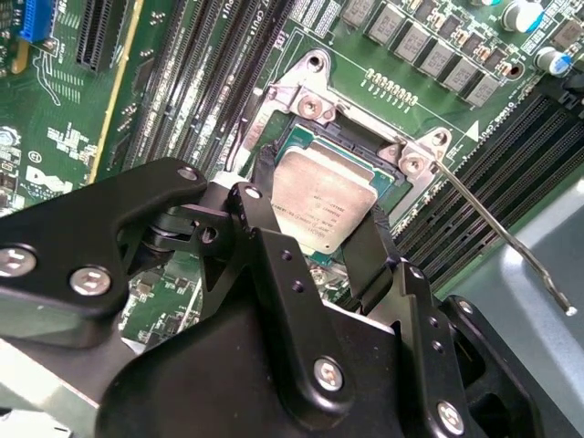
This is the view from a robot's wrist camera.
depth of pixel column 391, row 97 13.0 cm.
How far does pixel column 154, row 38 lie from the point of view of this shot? 10.9 cm.
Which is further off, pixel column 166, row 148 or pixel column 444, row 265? Pixel column 444, row 265.
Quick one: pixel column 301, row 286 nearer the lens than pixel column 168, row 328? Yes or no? Yes.
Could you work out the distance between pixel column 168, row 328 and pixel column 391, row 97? 17.3 cm.
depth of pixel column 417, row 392 7.2 cm.
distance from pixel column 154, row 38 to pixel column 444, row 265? 15.5 cm.
